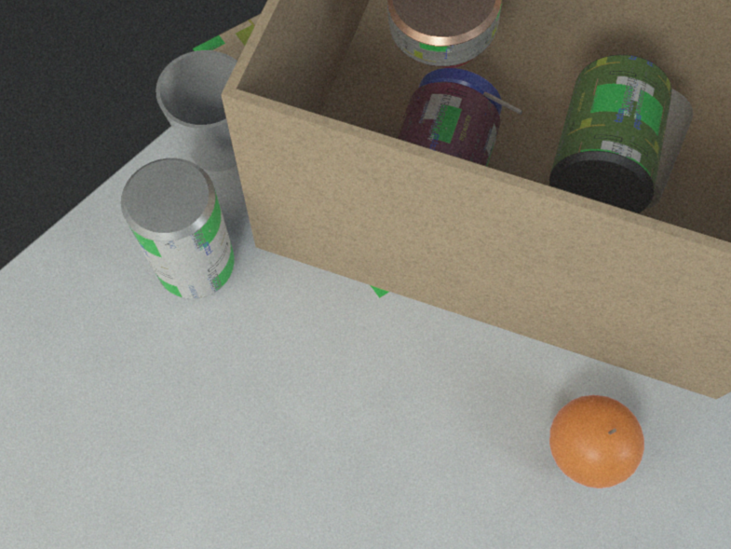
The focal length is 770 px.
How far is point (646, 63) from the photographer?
1.904ft

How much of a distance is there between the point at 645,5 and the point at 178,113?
0.413 metres

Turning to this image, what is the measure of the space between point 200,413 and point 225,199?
189mm

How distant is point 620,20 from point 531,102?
10.3 centimetres

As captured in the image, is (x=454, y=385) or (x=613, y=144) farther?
(x=454, y=385)

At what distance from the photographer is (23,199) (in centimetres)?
172.1

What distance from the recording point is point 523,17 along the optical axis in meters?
0.729

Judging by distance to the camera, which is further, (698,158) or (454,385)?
(698,158)

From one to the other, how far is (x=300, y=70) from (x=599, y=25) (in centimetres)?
29.6

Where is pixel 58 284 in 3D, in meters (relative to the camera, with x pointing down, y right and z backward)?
(0.009, -0.256, -0.643)

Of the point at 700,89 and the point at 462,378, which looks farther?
the point at 700,89

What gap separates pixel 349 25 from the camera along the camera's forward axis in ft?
2.342

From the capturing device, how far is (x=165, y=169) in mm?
550

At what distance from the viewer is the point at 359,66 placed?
73.4 centimetres

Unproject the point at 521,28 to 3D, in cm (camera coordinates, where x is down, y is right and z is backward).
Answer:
(-23.6, 15.0, -74.3)

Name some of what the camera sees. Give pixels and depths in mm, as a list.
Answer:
- can (614, 132): 542 mm
- cup (199, 104): 680 mm

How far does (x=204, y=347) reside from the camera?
628mm

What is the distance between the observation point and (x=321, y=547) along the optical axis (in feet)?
1.880
